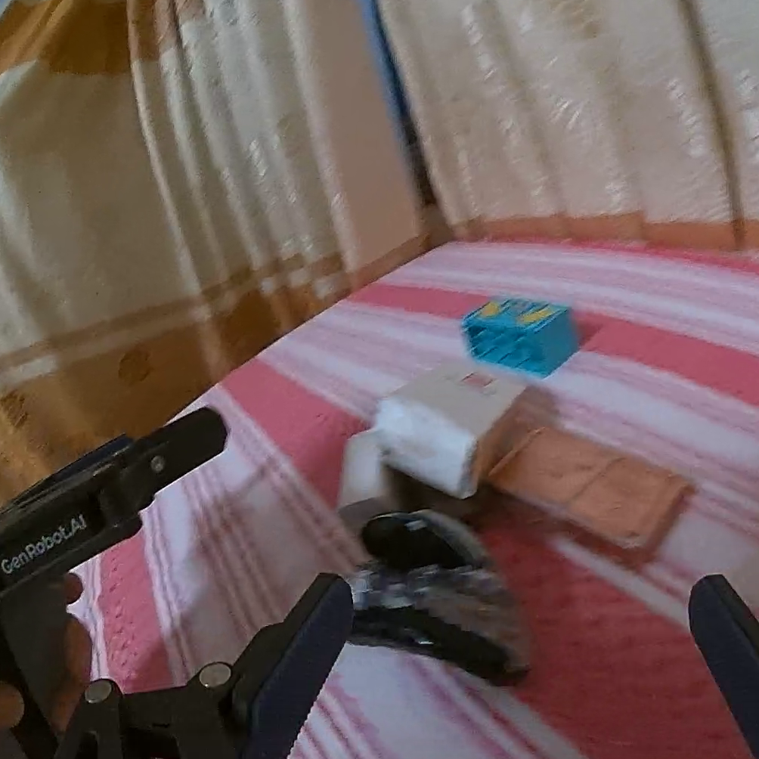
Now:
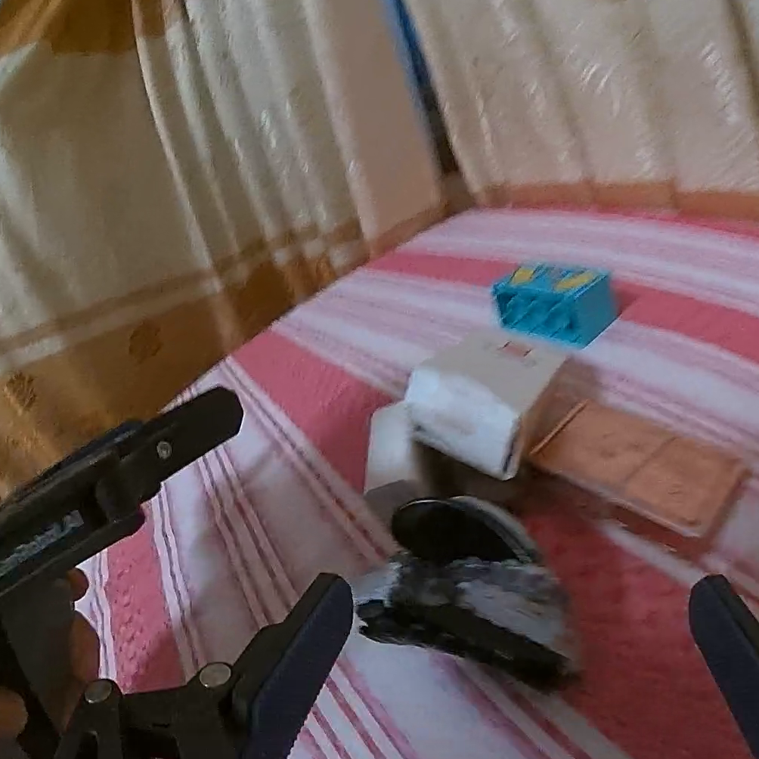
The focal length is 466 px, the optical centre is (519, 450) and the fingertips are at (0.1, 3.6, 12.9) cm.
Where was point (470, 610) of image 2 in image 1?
[426, 611]
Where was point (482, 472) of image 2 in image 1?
[442, 491]
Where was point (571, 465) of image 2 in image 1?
[525, 484]
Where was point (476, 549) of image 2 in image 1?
[436, 558]
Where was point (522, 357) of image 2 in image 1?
[482, 386]
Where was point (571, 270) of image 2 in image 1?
[535, 304]
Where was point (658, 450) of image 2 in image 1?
[604, 469]
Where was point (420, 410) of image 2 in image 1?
[388, 436]
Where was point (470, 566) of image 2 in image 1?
[430, 573]
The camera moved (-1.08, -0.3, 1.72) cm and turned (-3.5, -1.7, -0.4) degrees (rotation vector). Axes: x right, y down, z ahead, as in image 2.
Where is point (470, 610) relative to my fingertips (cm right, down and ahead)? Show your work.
Same point in image 1: (426, 611)
Lens distortion: small
Corrected for the turn = (426, 611) rotated by (3.5, 1.7, 0.4) degrees = (441, 578)
Disparity in y = 578 - 610 = -32 px
Pixels from centre = 578 - 450 = 128 px
Depth = (focal length * move down - pixels from centre * move ahead) / disparity = (466 * (-0.3) - 128 * 1.72) / (-32) = (-139.8 - 220.16) / (-32) = -359.96 / (-32) = 11.2 cm
Right of the camera ≈ -1.2 cm
Down from the camera ≈ 4.0 cm
From the fingertips = (right, down, depth) - fingertips = (-1.2, 4.0, 11.2) - (0.1, 3.6, 12.9) = (-1.3, 0.4, -1.7) cm
Would closing now pinch that exact spot? yes
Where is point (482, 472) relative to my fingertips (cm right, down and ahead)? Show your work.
Same point in image 1: (442, 491)
Lens distortion: small
Corrected for the turn = (442, 491) rotated by (3.5, 1.7, 0.4) degrees = (456, 462)
Disparity in x = 456 - 482 = -26 px
Pixels from centre = 456 - 519 = -63 px
Depth = (focal length * move right - pixels from centre * move ahead) / disparity = (466 * (-1.08) - (-63) * 1.72) / (-26) = (-503.28 - (-108.36)) / (-26) = -394.92 / (-26) = 15.2 cm
Right of the camera = (x - centre x) * depth / focal length = (482 - 519) * 15.2 / 466 = -1.2 cm
Down from the camera = (y - centre y) * depth / focal length = (472 - 450) * 15.2 / 466 = 0.7 cm
From the fingertips = (right, down, depth) - fingertips = (-1.2, 0.7, 15.2) - (0.1, 3.6, 12.9) = (-1.3, -2.9, 2.3) cm
Would closing now pinch that exact spot? no
